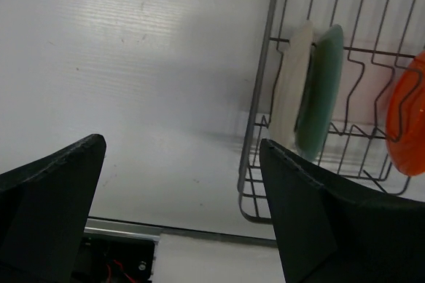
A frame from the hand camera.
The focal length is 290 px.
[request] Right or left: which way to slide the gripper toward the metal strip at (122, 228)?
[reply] left
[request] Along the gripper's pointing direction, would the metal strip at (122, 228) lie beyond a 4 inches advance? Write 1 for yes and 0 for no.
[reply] 0
